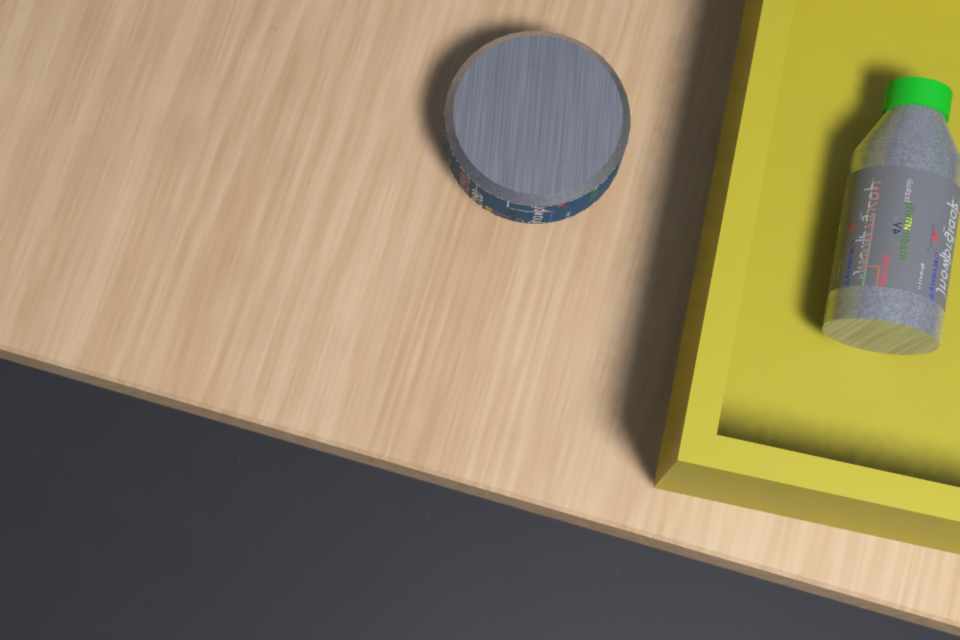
> Can you tell how far the bottle at pixel 898,226 is from the camera, in centimetres? Use a full sentence.
The picture puts the bottle at pixel 898,226 at a depth of 72.1 cm.
> Report the depth value at the can at pixel 535,126. Answer in centimetres. Use a full sentence.
Looking through the camera, the can at pixel 535,126 is about 74.8 cm away.
> Need depth of the surface at 829,169 from the camera. Answer in centimetres. Use a full sentence.
The picture puts the surface at 829,169 at a depth of 78.1 cm.
> How far into the scene is the surface at 630,163, counting from the camera, in centimetres? Use a full sentence.
The distance between the lens and the surface at 630,163 is 78.2 cm.
> Is the surface at 926,379 at less than 140 cm from the camera? (yes/no)
yes
> So how far away from us is the surface at 522,133 in this picture, in centimetres? Use a full sentence.
Measured from the camera, the surface at 522,133 is 74.7 cm away.
